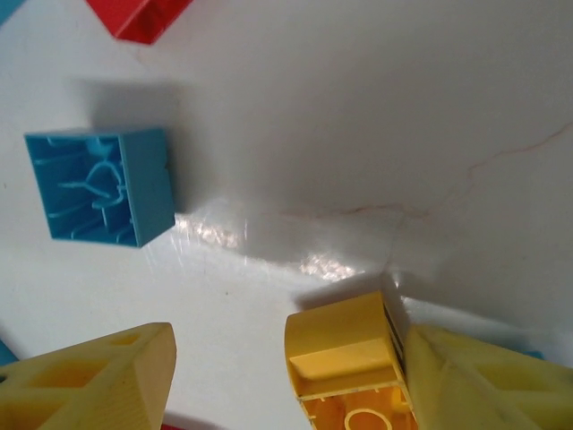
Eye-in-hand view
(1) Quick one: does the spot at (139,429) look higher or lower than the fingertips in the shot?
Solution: lower
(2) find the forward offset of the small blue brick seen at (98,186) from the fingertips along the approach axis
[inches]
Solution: roughly 1.1 inches
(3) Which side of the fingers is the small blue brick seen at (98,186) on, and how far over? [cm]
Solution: left 5.7 centimetres
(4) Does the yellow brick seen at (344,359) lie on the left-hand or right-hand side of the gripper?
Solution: right
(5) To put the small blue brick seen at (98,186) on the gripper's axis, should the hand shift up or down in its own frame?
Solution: up
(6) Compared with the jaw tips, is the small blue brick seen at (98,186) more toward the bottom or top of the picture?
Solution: top
